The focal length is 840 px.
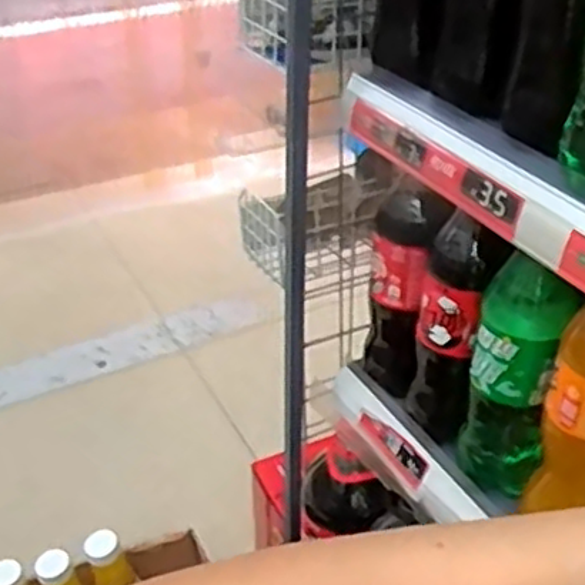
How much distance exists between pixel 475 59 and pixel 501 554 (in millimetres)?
410

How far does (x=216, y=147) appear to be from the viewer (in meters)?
2.355

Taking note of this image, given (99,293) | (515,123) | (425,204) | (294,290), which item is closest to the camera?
(515,123)

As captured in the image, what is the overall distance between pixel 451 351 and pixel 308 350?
198 millimetres

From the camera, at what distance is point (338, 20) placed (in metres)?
0.713

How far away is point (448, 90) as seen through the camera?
60.5 centimetres

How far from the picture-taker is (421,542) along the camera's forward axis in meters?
0.271

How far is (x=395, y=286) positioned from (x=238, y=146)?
169.1cm

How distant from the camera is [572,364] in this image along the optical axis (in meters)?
0.568

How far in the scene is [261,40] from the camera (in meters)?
0.764

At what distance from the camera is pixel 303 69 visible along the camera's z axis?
69.1 cm

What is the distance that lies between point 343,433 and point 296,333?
0.112 meters

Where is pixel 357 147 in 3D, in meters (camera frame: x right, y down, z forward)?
(0.060, -0.132, 0.770)

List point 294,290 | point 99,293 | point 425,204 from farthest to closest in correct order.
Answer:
point 99,293 > point 294,290 > point 425,204

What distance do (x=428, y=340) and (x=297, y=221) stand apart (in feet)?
0.533

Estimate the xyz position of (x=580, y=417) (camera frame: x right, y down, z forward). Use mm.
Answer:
(197, 86, 566)

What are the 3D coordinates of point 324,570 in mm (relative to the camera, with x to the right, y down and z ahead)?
(11, 90, 270)

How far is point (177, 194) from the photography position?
2053 millimetres

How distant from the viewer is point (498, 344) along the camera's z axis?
61.7 centimetres

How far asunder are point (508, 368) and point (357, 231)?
0.262 metres

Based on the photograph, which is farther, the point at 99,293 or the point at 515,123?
the point at 99,293

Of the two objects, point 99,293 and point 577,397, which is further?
point 99,293
